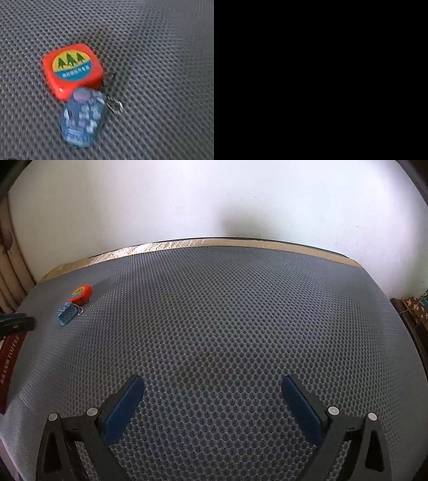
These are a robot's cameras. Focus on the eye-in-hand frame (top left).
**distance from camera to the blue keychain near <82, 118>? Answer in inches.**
about 7.1 inches

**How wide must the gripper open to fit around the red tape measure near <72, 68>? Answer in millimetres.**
about 49 millimetres

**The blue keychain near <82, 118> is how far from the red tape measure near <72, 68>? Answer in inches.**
about 1.9 inches

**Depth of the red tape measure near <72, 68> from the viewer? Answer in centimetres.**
about 20.5 centimetres

